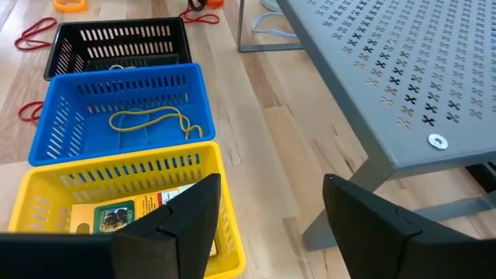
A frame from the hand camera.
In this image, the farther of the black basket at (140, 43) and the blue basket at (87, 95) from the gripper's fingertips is the black basket.
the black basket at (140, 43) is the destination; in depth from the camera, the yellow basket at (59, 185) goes farther
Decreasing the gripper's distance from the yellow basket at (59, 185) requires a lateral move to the left.
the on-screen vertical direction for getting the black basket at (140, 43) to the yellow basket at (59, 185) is down
